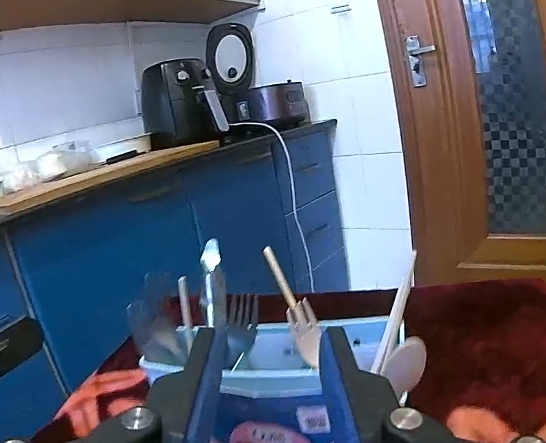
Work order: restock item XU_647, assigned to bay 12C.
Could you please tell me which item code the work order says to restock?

XU_647

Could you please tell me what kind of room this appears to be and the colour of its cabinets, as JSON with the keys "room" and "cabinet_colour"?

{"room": "kitchen", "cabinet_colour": "blue"}

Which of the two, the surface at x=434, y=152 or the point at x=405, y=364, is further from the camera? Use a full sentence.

Comparing how far the surface at x=434, y=152 and the point at x=405, y=364 are from the camera, the farther is the surface at x=434, y=152.

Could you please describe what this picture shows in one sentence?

A light blue container holding forks, spoons and sticks sits on a dark red patterned cloth behind dark gripper fingers, with kitchen cabinets and a wooden door in the background.

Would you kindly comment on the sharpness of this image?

Somewhat soft, low detail

